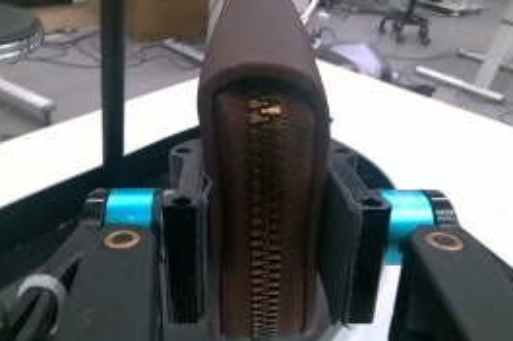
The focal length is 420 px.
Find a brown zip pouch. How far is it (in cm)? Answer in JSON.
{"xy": [260, 97], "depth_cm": 8.1}
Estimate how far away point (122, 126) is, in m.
0.23
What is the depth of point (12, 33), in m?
0.88
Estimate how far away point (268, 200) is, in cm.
8.9
